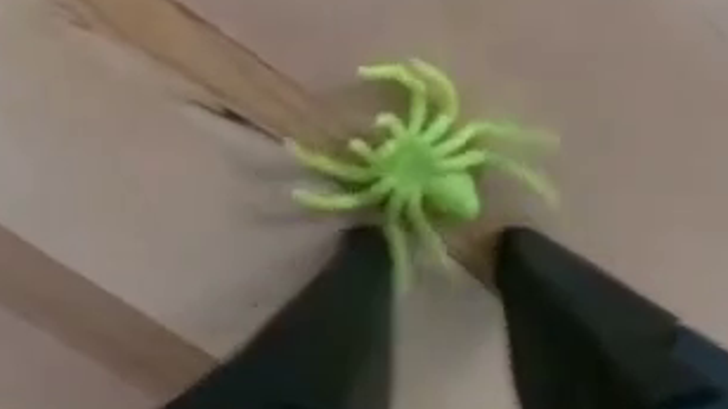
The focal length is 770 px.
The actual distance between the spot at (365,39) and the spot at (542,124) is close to 2.4 centimeters.
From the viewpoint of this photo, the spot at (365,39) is 8.7 centimeters away.
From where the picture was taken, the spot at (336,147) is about 9.4 centimeters away.
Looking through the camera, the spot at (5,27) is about 8.7 centimeters away.
